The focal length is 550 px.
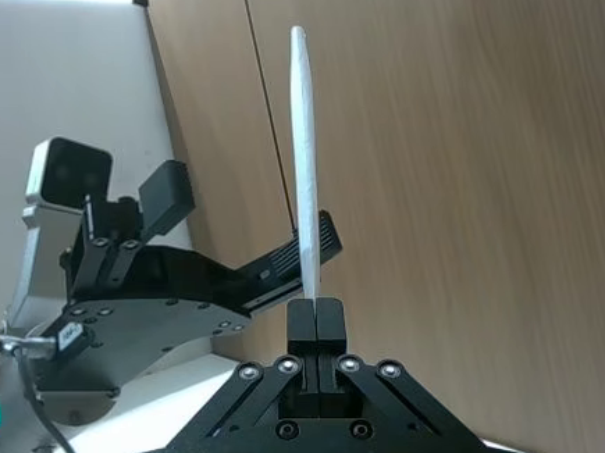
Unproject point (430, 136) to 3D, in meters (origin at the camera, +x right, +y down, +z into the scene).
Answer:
(0.108, -0.076, 0.466)

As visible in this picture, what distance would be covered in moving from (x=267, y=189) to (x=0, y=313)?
1.441 feet

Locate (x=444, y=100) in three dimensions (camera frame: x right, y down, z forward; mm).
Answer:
(115, -103, 446)

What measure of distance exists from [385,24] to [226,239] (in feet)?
1.50

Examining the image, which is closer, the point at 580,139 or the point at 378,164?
the point at 580,139

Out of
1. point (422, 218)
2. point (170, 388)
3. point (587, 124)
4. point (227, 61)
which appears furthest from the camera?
point (170, 388)

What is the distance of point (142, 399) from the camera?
82.0 centimetres

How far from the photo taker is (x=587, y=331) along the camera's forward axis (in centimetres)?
39.7

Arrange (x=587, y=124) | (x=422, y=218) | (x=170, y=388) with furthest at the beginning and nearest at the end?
1. (x=170, y=388)
2. (x=422, y=218)
3. (x=587, y=124)

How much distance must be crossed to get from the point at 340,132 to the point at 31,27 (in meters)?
0.58

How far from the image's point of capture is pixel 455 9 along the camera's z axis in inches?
16.46

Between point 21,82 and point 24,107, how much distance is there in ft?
0.13

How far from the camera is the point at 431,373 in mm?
539

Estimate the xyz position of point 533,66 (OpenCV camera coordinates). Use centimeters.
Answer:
(15.9, -11.1, 37.8)

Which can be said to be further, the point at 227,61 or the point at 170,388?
the point at 170,388

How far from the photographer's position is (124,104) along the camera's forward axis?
0.91 meters

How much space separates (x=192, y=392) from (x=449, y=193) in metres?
0.52

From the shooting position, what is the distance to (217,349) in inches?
38.91

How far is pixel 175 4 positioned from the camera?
0.83 m

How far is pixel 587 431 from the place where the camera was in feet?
1.38

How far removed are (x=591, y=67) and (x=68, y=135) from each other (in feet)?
2.48

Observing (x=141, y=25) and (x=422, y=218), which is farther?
(x=141, y=25)

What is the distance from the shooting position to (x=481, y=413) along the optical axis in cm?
50.3
